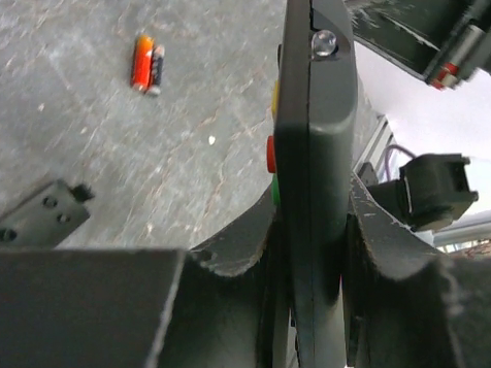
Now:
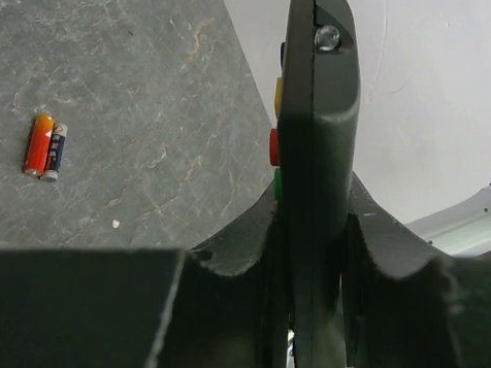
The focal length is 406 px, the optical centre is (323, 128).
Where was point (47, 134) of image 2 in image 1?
[148, 54]
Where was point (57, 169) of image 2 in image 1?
[159, 85]
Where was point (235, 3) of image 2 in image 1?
out of view
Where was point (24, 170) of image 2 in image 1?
[132, 85]
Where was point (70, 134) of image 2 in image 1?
[167, 56]
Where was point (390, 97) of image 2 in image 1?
hidden
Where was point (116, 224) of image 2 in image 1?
[212, 140]
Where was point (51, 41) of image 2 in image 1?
out of view
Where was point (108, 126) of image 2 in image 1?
[200, 51]
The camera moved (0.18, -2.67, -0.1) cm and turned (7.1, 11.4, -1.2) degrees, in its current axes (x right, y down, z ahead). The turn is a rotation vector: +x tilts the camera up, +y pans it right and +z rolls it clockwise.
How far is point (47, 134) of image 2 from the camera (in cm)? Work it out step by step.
Same point in image 1: (148, 54)
Lens distortion: small
With the camera's turn undone = (148, 54) rotated by (-7.1, -11.4, 1.2) degrees = (47, 95)
Parallax in y = 95 - 134 = -39 px
Pixels from centre = 95 - 128 = -33 px
Depth = (focal length * move down - pixels from centre * move ahead) / parallax = (406 * (-2.67) - (-33) * (-0.1)) / (-39) = (-1084.02 - 3.3) / (-39) = -1087.32 / (-39) = 27.9 cm
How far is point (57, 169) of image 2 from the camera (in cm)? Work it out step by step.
Same point in image 1: (159, 85)
Lens distortion: small
With the camera's turn undone = (159, 85) rotated by (-7.1, -11.4, 1.2) degrees = (57, 129)
Parallax in y = 129 - 169 = -40 px
Pixels from centre = 129 - 128 = 1 px
Depth = (focal length * move down - pixels from centre * move ahead) / parallax = (406 * (-2.67) - 1 * (-0.1)) / (-40) = (-1084.02 - (-0.1)) / (-40) = -1083.92 / (-40) = 27.1 cm
